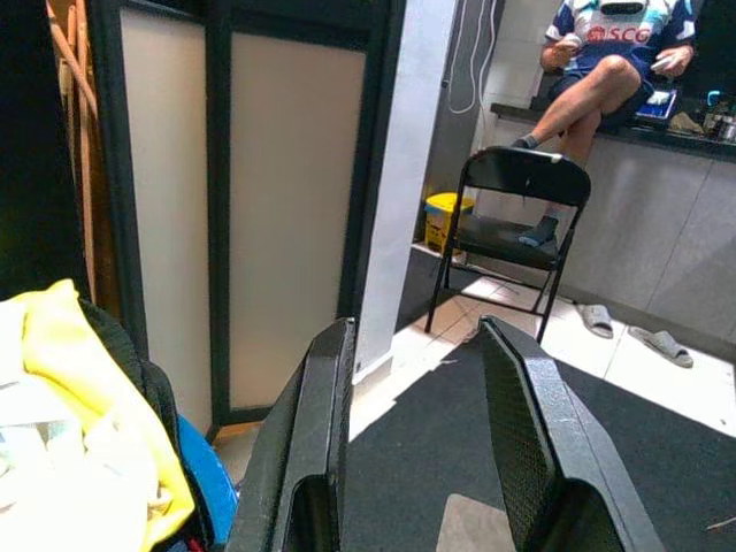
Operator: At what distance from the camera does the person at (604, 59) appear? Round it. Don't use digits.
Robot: one hundred forty-nine centimetres
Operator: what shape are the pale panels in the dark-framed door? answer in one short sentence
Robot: they're tall rectangles.
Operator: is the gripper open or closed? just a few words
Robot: it's open
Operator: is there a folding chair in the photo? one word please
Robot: yes
